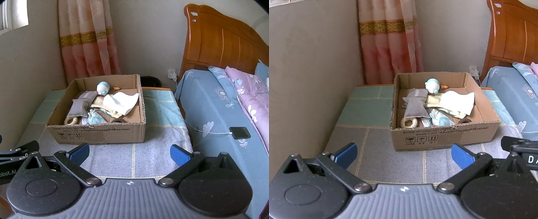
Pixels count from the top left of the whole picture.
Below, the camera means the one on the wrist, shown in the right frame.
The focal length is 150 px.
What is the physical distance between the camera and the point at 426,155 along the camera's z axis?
12.75 inches

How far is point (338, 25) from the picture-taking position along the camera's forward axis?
423 millimetres

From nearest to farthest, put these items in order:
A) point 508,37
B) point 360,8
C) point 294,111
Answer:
point 294,111
point 360,8
point 508,37

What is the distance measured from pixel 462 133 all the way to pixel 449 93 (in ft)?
0.668

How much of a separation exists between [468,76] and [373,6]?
0.554 metres

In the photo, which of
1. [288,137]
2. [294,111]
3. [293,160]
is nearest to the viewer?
[293,160]

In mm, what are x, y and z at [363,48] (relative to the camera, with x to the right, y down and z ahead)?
(-210, -318, 695)

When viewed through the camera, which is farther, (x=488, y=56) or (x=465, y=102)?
(x=488, y=56)

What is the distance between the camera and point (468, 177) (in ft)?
0.213

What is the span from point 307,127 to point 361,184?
31.0 cm

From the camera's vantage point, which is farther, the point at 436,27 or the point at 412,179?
the point at 436,27

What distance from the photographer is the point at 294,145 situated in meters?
0.235

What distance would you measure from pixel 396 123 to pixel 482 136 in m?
0.217

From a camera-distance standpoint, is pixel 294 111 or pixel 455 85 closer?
pixel 294 111

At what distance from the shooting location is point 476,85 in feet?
1.337

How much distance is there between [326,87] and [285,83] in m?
0.172

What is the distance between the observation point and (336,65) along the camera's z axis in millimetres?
448

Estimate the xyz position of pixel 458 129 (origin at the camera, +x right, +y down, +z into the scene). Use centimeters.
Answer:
(11.5, 4.2, 28.8)

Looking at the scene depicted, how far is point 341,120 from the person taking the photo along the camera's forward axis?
419 mm

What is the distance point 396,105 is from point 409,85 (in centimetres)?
14.0

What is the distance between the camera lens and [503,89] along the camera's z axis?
0.820 metres

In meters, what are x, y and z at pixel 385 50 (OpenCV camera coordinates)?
(-0.094, -0.309, 0.714)

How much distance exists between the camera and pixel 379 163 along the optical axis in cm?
31.2
